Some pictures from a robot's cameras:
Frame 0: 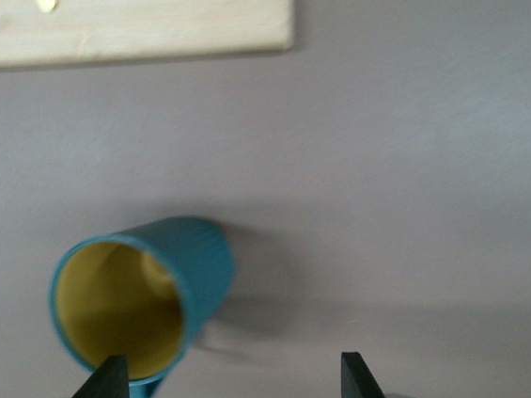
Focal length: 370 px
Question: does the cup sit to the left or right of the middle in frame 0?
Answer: left

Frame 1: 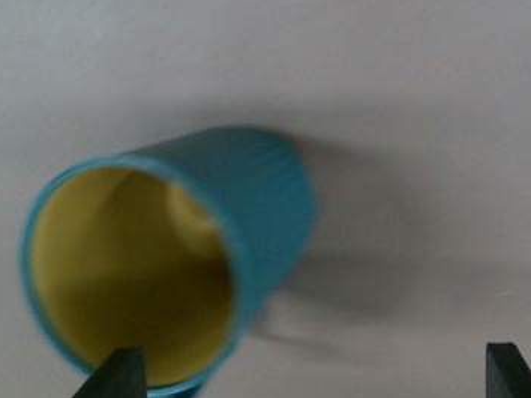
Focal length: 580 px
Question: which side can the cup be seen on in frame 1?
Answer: left

